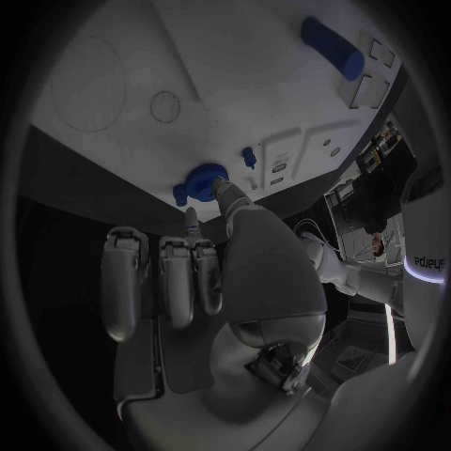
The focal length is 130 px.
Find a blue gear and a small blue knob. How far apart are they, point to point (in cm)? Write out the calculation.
Blue gear: pixel (199, 182), depth: about 15.1 cm
Small blue knob: pixel (178, 192), depth: about 16.1 cm
Gap across the image: about 3.0 cm
Depth gap = 16.1 - 15.1 = 1.0 cm
Total distance = sqrt(gap across the image^2 + depth gap^2) = sqrt(3.0^2 + 1.0^2) = 3.2 cm
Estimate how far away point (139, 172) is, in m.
0.122
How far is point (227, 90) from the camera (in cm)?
6.7
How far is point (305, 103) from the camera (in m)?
0.089
